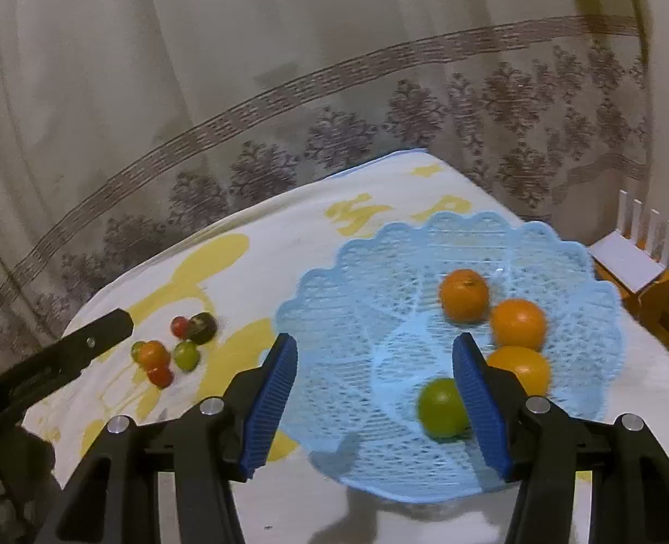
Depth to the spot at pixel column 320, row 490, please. around 184mm
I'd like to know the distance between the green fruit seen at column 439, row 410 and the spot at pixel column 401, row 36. around 603mm
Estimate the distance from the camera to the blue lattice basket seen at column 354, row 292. around 266mm
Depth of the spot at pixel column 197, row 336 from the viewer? around 348mm
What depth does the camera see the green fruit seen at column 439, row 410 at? around 162mm
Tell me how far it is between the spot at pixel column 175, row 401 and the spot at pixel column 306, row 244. around 241mm
